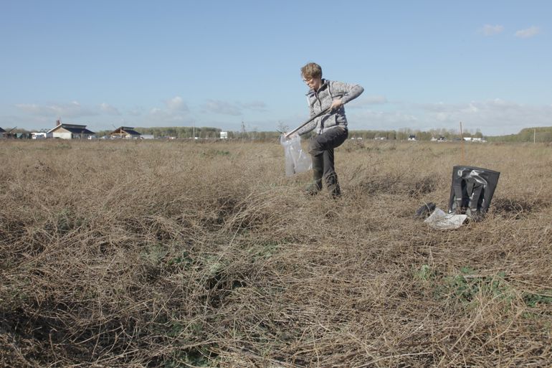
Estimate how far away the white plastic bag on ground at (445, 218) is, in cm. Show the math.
Opposite edges: (424, 222), (468, 217)
Real size: about 38.0 cm
Size in pixels = sqrt((468 - 424)^2 + (222 - 217)^2) = 44 px
Focal length: about 440 px
Distance from the camera = focal length * real size / size in pixels = 440 * 38.0 / 44 = 380.0 cm
